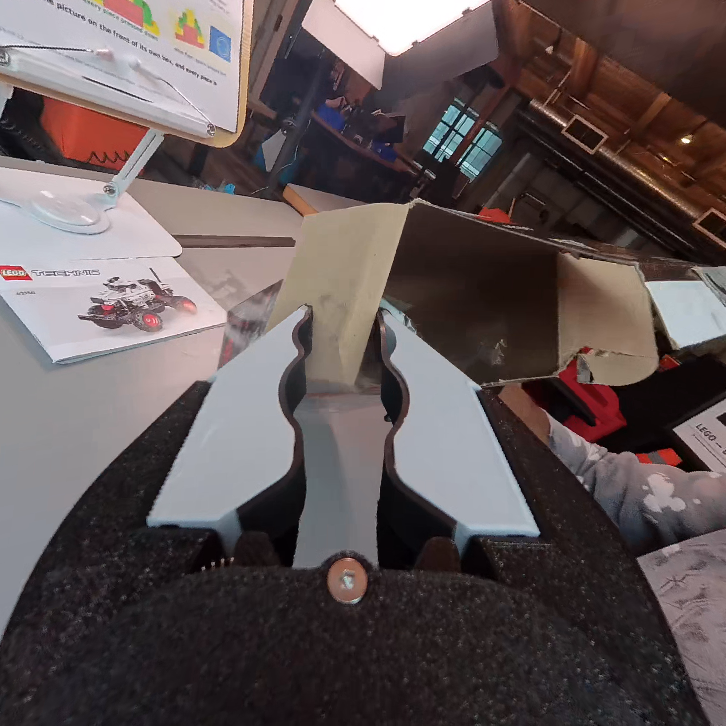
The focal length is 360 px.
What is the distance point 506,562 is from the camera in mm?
60

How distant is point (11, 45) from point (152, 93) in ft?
0.399

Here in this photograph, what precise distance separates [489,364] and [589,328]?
8.3 cm

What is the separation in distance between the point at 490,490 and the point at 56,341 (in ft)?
1.175

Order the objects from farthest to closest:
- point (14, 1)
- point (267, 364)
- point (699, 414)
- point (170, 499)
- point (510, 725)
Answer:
point (699, 414) → point (14, 1) → point (267, 364) → point (170, 499) → point (510, 725)

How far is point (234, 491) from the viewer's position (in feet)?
0.222

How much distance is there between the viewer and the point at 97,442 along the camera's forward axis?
25.7 cm

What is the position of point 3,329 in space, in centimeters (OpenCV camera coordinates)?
(-28.8, -2.7, 26.9)

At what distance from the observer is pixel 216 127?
0.417 metres

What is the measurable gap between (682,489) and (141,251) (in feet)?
2.199

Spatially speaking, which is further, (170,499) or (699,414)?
(699,414)

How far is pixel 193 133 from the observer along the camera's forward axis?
15.21 inches

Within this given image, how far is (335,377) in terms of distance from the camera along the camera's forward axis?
0.135 m

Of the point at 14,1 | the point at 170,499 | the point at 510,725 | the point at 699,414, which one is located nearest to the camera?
the point at 510,725

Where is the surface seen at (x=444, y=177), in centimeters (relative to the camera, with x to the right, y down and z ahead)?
(75.0, -174.2, 332.6)

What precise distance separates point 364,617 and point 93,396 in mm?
316

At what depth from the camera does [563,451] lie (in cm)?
47.2

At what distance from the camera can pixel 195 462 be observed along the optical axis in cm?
7.3

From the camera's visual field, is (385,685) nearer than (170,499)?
Yes

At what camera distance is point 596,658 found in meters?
0.048

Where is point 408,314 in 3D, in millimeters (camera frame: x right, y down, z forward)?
(23, -26, 186)
